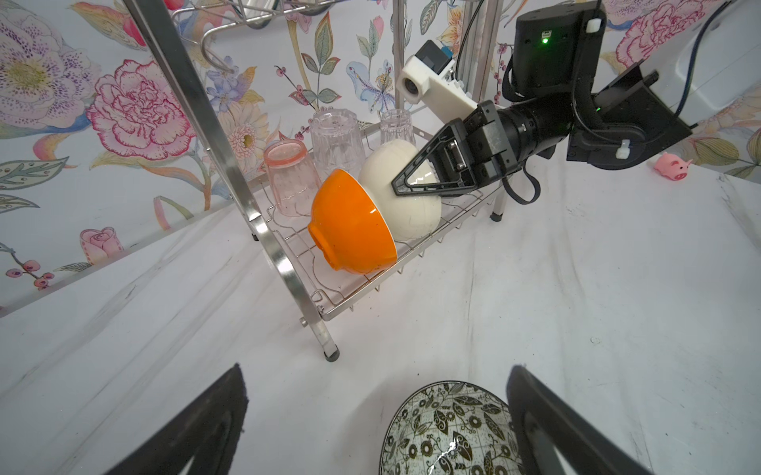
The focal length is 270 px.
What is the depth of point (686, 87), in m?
0.212
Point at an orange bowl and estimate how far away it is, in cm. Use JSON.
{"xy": [350, 231], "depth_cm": 24.3}
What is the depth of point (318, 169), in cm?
38.9
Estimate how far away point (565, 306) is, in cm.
31.7
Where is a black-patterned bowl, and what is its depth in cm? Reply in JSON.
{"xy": [450, 434], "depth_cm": 23.2}
